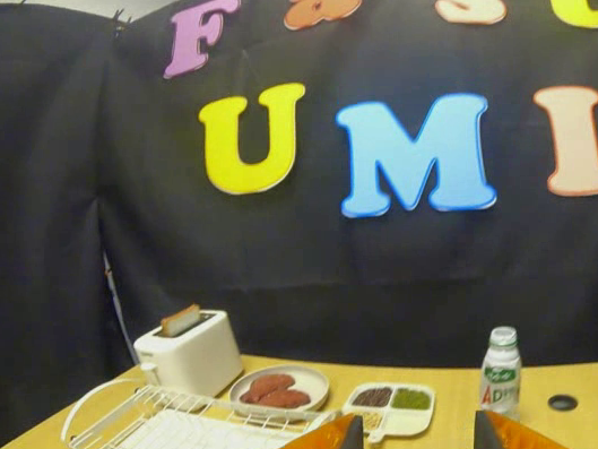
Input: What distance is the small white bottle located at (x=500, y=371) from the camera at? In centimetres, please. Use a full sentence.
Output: Seen from the camera, the small white bottle located at (x=500, y=371) lies at a depth of 40.1 centimetres.
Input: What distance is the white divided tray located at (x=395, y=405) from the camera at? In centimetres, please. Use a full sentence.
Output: Seen from the camera, the white divided tray located at (x=395, y=405) lies at a depth of 54.1 centimetres.
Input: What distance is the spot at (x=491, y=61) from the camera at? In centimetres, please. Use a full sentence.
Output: Seen from the camera, the spot at (x=491, y=61) lies at a depth of 68.7 centimetres.
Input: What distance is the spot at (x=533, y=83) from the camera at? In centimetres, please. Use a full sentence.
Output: Seen from the camera, the spot at (x=533, y=83) lies at a depth of 65.3 centimetres.
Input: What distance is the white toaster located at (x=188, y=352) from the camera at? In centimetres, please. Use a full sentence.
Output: Seen from the camera, the white toaster located at (x=188, y=352) lies at a depth of 63.6 centimetres.
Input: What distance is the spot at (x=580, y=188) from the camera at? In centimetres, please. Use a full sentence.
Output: Seen from the camera, the spot at (x=580, y=188) lies at a depth of 62.1 centimetres.
